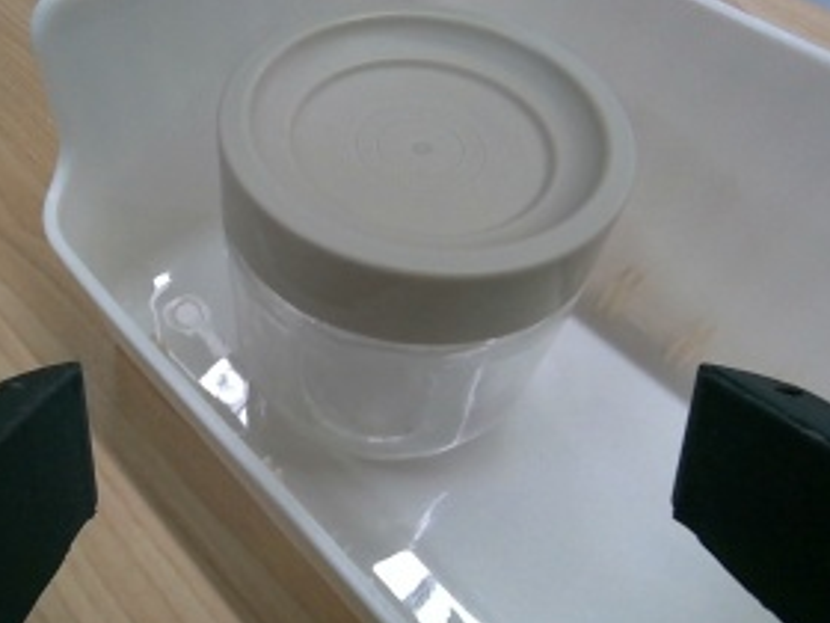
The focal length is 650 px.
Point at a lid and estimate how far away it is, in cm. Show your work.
Position in the image: (428, 152)
Edges: (223, 178), (629, 178)
Span in pixels = 629 - 223 = 406 px
Real span: about 7.3 cm
Depth = focal length * real span / span in pixels = 650 * 7.3 / 406 = 11.7 cm
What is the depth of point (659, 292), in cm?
19.3
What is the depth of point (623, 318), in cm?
20.3
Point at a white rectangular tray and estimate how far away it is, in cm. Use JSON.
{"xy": [517, 565], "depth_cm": 16.5}
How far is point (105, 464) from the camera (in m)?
0.177
